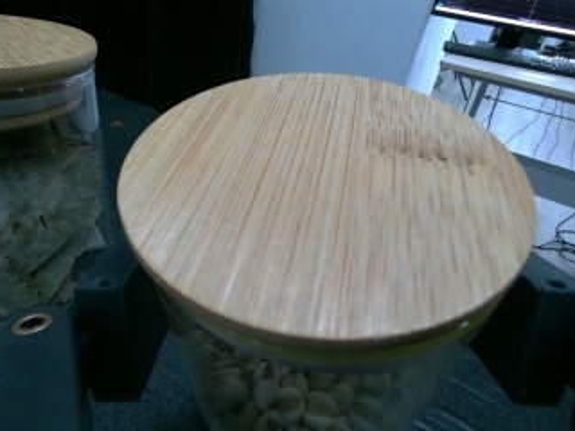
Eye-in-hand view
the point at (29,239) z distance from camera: 11.9 cm
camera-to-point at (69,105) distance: 10.9 cm
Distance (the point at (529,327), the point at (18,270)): 13.8 cm
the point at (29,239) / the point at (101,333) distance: 7.4 cm
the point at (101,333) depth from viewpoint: 6.6 cm
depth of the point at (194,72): 158.1 cm
